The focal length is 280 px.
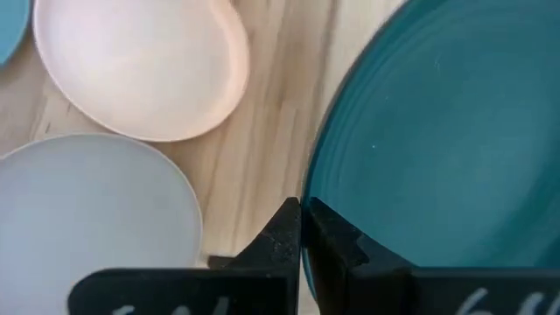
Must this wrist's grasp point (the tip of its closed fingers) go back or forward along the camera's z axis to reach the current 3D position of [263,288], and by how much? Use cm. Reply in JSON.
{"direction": "back", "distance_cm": 7.4}

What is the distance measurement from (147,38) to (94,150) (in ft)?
0.396

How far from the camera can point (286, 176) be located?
36.9 cm

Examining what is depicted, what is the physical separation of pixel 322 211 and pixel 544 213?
169 mm

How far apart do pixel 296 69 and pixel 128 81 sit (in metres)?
0.203

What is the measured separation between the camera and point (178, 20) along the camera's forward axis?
0.295 m

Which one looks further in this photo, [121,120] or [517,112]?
[121,120]

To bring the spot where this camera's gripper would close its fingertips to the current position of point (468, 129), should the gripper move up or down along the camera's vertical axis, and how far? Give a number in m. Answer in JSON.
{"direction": "up", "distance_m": 0.033}

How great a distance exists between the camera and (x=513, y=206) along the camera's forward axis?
16.7cm

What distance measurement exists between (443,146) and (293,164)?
24.1cm

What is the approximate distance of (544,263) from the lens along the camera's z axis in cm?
17.4

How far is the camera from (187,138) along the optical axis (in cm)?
30.1

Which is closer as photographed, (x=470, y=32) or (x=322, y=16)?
(x=470, y=32)

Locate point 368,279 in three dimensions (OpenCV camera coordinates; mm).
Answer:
(16, 21, 50)

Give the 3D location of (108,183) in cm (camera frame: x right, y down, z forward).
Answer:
(-15.9, 2.2, 26.3)

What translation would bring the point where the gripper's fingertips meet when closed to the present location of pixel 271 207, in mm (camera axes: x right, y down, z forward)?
(-20, 43, 249)

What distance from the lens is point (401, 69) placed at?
119 millimetres

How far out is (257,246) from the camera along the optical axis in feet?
0.221

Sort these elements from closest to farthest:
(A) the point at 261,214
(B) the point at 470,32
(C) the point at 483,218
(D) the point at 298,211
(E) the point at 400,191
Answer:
(D) the point at 298,211 < (B) the point at 470,32 < (E) the point at 400,191 < (C) the point at 483,218 < (A) the point at 261,214

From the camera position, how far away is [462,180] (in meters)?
0.153

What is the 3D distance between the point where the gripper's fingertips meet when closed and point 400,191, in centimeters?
6.2

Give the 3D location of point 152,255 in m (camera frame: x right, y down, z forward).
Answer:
(-0.128, 0.097, 0.284)

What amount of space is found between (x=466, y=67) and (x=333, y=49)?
30.7 cm

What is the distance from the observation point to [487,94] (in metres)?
0.137

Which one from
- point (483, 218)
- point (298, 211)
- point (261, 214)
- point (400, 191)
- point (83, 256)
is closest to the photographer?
point (298, 211)

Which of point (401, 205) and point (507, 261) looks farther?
point (507, 261)

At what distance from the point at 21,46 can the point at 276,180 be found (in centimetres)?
27.2
